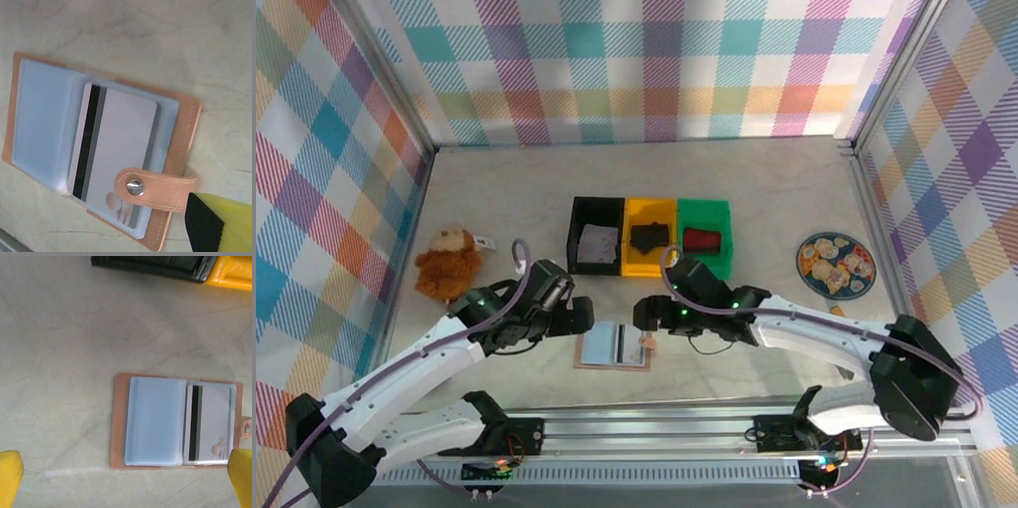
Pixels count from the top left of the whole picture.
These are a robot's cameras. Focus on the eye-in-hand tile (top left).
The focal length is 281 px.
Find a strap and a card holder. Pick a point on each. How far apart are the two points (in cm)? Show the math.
Strap: at (157, 185), depth ≈ 15.2 cm
Card holder: at (96, 148), depth ≈ 19.4 cm
Offset in the image plane ≈ 3.4 cm
Depth offset = 19.4 − 15.2 = 4.2 cm
Straight-line distance = √(offset in the image plane² + depth offset²) = √(3.4² + 4.2²) = 5.4 cm
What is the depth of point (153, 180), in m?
0.152
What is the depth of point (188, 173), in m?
0.167
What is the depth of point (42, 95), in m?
0.217
